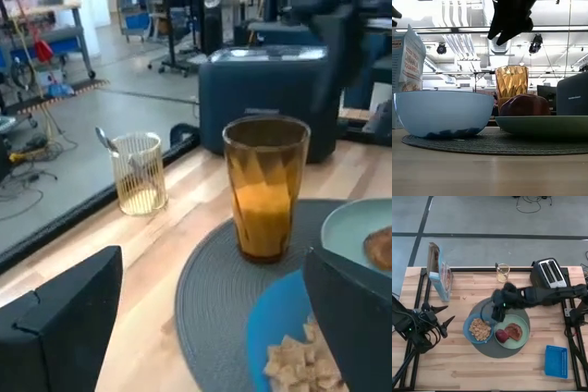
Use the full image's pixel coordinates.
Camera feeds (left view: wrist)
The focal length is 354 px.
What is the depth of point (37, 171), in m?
2.73
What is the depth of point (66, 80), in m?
4.89
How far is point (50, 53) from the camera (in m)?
4.34
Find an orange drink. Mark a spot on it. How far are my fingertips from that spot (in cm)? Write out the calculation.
Where the fingertips would meet: pixel (214, 261), depth ~ 11.0 cm
Orange drink: pixel (266, 188), depth ~ 36.8 cm
Ahead = object depth - fingertip depth = 36.8 - 11.0 = 25.8 cm
Right of the fingertips ~ 7.8 cm
Down from the fingertips ~ -3.0 cm
Distance = sqrt(ahead**2 + right**2 + down**2) = sqrt(25.8**2 + 7.8**2 + (-3.0)**2) = 27.1 cm
